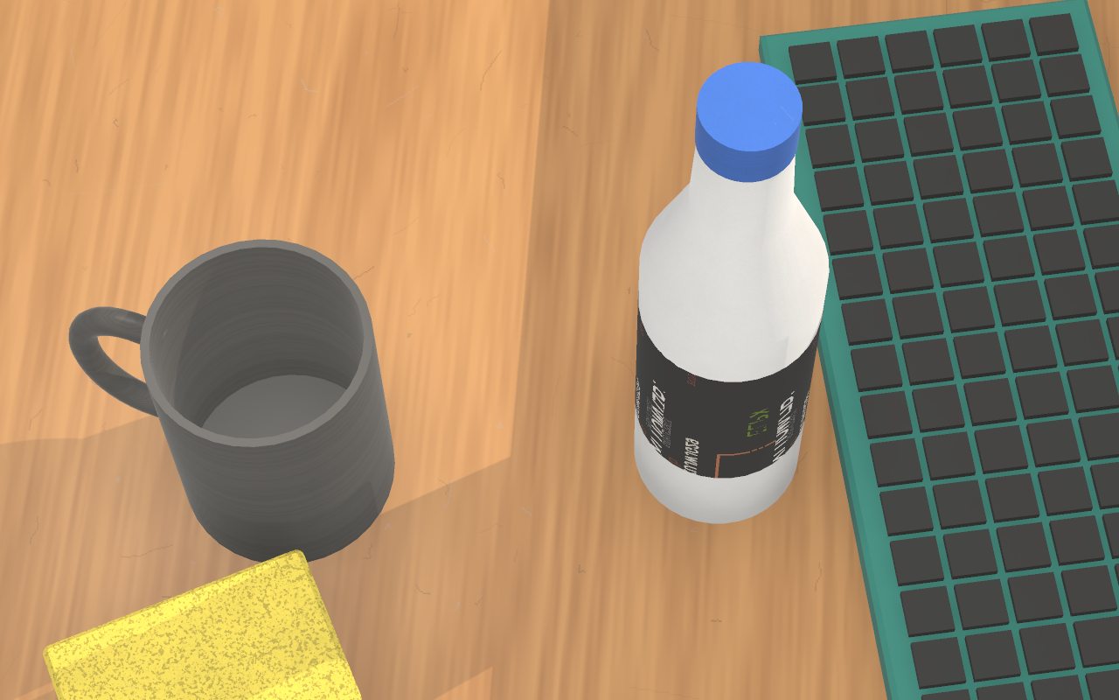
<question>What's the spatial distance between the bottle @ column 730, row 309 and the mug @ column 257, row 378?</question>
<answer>roughly 0.228 m</answer>
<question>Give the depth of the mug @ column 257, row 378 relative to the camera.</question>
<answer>roughly 0.934 m</answer>
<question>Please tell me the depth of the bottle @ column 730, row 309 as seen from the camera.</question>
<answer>roughly 0.778 m</answer>
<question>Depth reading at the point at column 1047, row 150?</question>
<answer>roughly 0.961 m</answer>
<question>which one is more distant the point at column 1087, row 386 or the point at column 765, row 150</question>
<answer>the point at column 1087, row 386</answer>
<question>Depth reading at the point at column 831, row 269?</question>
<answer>roughly 0.943 m</answer>
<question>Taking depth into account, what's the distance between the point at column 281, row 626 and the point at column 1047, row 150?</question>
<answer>roughly 0.343 m</answer>
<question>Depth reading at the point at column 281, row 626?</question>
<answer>roughly 0.855 m</answer>
